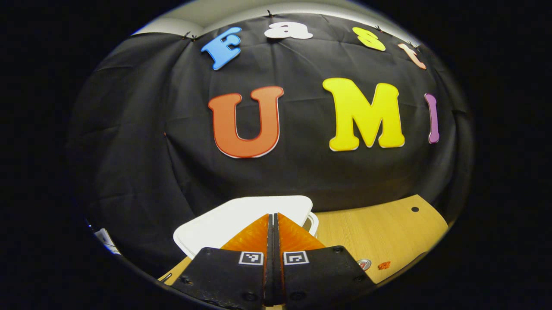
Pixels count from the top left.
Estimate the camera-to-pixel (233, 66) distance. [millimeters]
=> Looks like 462 mm.
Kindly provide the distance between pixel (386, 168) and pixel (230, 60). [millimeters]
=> About 864 mm, straight-line.
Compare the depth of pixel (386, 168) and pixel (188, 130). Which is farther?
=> Probably pixel (188, 130).
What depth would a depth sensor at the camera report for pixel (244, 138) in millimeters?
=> Close to 484 mm.
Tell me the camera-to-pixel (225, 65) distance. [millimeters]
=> Roughly 465 mm from the viewpoint.
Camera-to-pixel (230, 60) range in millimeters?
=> Looks like 460 mm.
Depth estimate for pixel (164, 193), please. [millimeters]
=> It's 507 mm away.
